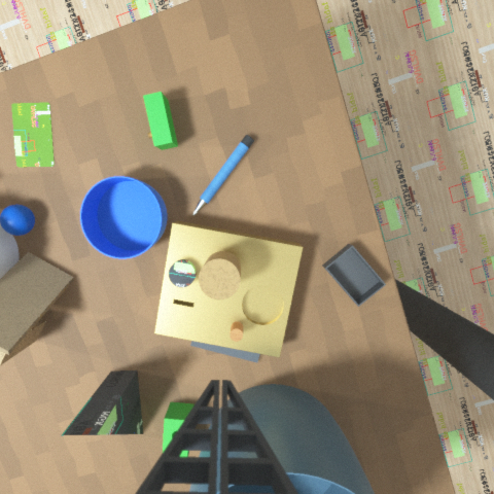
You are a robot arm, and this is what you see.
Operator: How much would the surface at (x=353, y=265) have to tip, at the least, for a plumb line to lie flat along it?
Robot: 90 degrees
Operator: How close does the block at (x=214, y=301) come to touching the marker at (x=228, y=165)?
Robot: 1.2 cm
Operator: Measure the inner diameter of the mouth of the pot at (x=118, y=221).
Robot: 10.3 cm
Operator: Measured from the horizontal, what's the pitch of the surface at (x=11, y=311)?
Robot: 50 degrees
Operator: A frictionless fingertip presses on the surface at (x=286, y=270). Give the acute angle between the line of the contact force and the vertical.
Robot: 0 degrees
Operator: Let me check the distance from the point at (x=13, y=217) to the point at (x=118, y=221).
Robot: 13.4 cm
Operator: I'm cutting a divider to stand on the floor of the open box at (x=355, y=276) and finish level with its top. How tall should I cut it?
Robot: 2.0 cm
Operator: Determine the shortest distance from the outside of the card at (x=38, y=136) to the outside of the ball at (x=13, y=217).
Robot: 5.5 cm
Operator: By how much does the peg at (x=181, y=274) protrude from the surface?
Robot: 1.3 cm
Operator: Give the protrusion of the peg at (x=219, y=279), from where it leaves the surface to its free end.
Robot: 6.2 cm
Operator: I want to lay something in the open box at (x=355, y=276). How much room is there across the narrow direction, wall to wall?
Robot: 4.3 cm
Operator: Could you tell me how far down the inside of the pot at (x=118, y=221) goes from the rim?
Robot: 4.7 cm
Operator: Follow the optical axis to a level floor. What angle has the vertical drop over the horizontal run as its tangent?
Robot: 82 degrees
